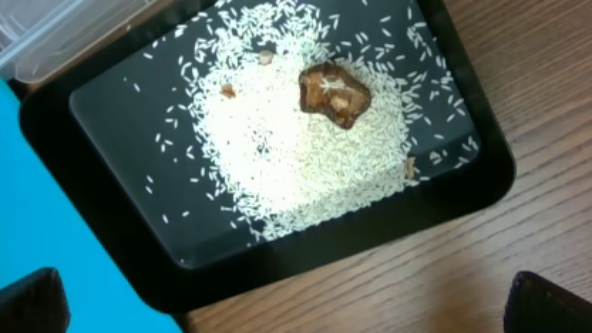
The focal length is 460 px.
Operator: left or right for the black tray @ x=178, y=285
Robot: left
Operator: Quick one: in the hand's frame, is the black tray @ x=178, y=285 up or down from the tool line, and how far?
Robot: 19.1 cm down
